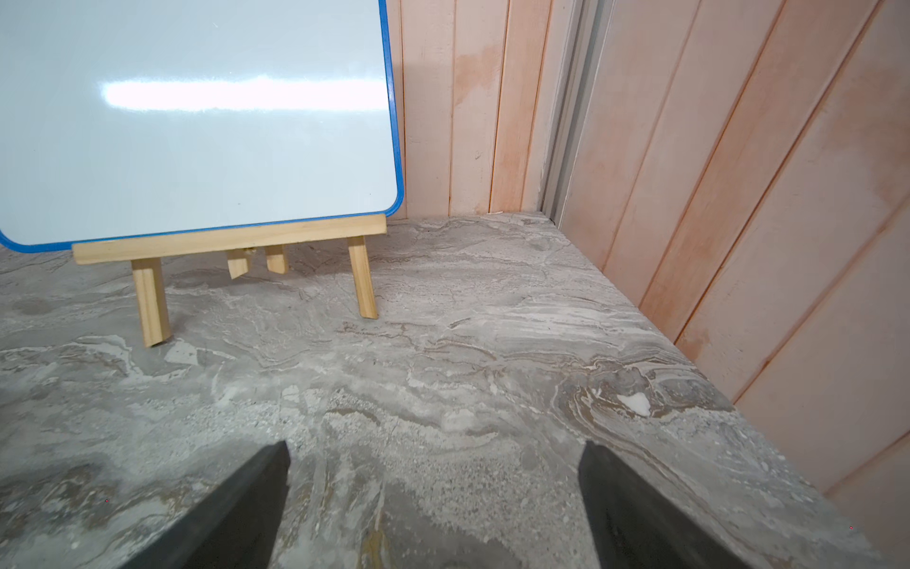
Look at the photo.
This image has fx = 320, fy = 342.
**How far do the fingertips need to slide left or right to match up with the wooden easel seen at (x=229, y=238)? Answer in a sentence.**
The side offset from the fingertips to the wooden easel seen at (x=229, y=238) works out to 0.160 meters to the left.

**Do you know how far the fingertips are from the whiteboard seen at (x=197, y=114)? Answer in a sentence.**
From the end effector fingertips to the whiteboard seen at (x=197, y=114) it is 0.284 meters.

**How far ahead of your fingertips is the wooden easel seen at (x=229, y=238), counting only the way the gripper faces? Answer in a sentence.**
The along-axis distance from the fingertips to the wooden easel seen at (x=229, y=238) works out to 0.167 meters.

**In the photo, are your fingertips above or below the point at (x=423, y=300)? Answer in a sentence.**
The fingertips appear below the point at (x=423, y=300) in the photo.

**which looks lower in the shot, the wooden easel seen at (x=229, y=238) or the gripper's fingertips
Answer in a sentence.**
The gripper's fingertips are lower in the shot.

